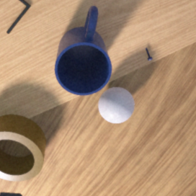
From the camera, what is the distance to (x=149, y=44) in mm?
368

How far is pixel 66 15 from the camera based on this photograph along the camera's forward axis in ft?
1.113

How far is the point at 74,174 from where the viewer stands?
1.577 feet

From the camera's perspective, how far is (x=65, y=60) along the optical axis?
366 mm

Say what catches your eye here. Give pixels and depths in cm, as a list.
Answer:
- mug [83,60]: 36.8 cm
- bolt [149,57]: 37.3 cm
- hex key [20,15]: 32.9 cm
- ball [116,104]: 35.5 cm
